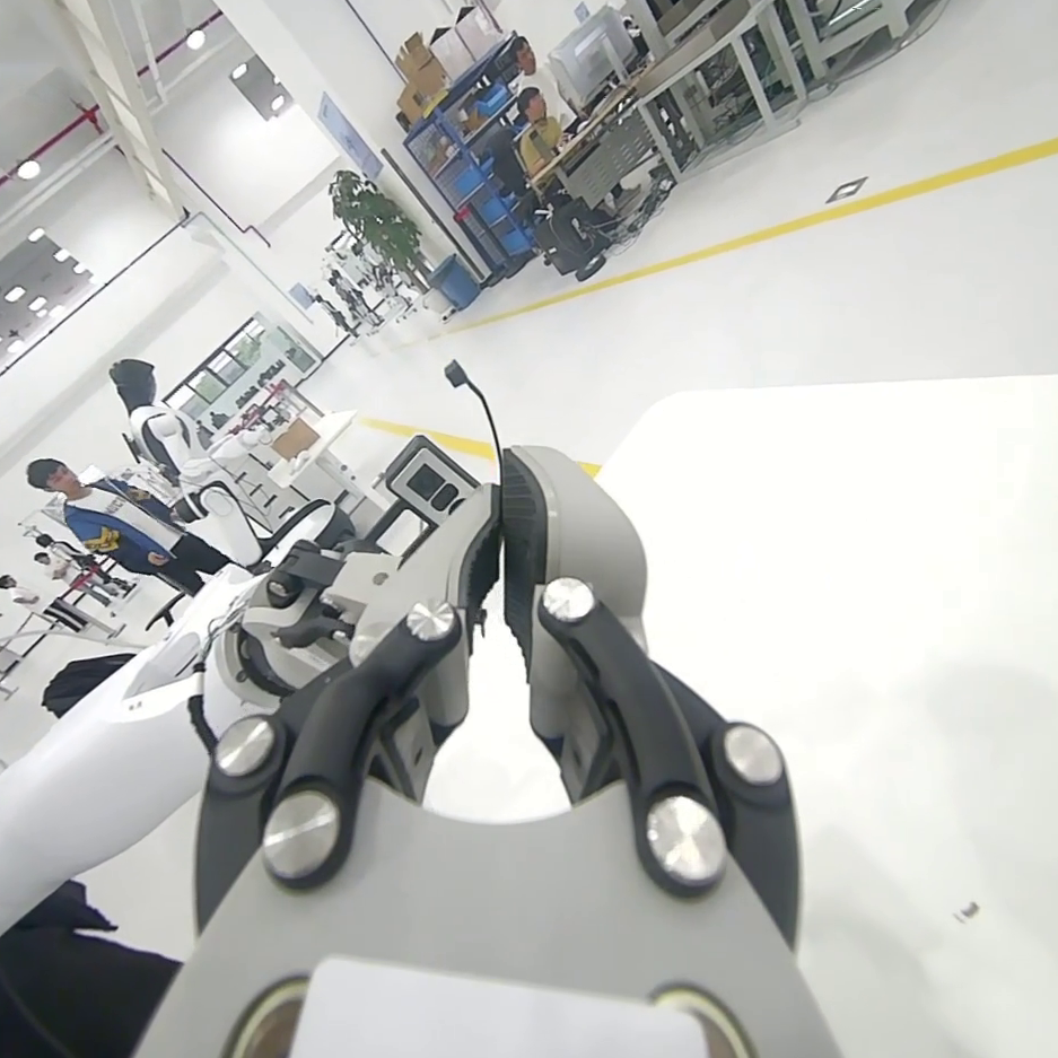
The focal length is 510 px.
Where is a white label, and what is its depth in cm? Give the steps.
Pixel: (387, 1038)
Endpoints: (296, 1035), (702, 1035)
Size in pixels = 702 - 296 = 406 px
Actual size: about 3.6 cm
Depth = focal length * actual size / size in pixels = 510 * 3.6 / 406 = 4.5 cm
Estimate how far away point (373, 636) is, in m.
0.085
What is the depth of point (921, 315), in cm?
145.3
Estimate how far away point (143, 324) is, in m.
5.789
